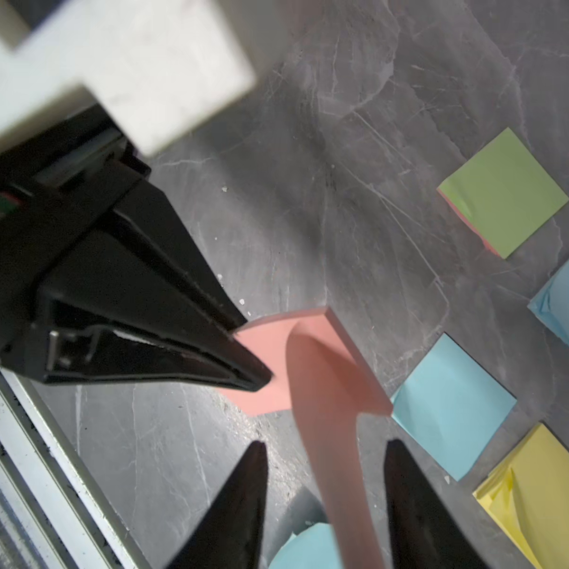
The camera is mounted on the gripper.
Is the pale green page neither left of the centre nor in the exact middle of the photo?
yes
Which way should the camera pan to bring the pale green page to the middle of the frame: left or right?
right
